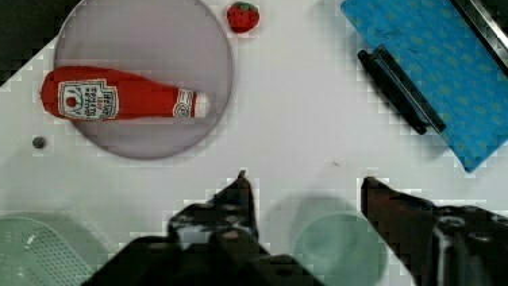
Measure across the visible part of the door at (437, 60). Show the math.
True size ≈ 13.9 cm
Endpoints: (390, 100), (473, 31)
Apparent size = √((473 - 390)² + (100 - 31)²) = 108 px
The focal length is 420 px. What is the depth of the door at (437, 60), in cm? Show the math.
Depth = focal length · true size / apparent size = 420 · 13.9 / 108 = 54.1 cm
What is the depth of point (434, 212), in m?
0.133
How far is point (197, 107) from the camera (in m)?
0.549
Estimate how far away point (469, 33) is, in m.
0.553
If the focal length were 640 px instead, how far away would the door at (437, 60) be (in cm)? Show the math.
Depth = focal length · true size / apparent size = 640 · 13.9 / 108 = 82.4 cm
